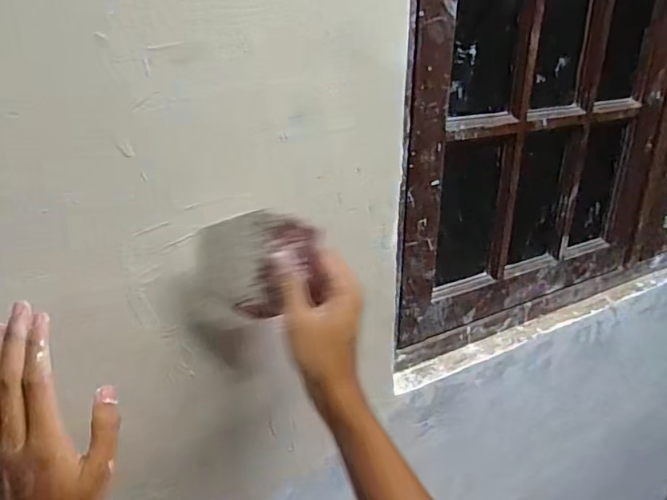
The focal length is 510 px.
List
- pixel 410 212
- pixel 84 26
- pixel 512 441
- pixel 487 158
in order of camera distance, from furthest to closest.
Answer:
pixel 512 441
pixel 487 158
pixel 410 212
pixel 84 26

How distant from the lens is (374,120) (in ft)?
1.58

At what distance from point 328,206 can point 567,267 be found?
49.3cm

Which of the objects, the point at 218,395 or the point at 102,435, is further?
the point at 218,395

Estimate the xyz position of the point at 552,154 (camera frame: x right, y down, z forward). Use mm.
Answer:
(321, -140, 741)

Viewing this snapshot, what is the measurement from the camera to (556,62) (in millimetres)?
662

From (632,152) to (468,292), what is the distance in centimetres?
36.5

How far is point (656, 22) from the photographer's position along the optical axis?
719 millimetres

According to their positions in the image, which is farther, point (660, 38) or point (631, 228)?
point (631, 228)

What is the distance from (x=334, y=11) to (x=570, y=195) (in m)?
0.48

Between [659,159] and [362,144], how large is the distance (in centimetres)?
61.8

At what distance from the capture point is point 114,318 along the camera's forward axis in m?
0.42

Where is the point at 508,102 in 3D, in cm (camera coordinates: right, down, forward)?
(21.8, -18.4, 62.9)

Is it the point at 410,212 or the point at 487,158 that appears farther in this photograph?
the point at 487,158

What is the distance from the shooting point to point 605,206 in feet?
2.66

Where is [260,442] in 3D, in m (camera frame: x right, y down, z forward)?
(-0.079, 0.210, 0.553)

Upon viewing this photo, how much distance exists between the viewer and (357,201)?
0.51 m

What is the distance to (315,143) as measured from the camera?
46.1cm

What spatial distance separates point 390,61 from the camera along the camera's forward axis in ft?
1.54

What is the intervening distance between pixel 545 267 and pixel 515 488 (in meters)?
0.44

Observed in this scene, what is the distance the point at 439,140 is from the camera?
0.58 meters

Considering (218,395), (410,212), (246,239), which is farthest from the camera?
(410,212)

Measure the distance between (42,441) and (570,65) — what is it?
28.43 inches
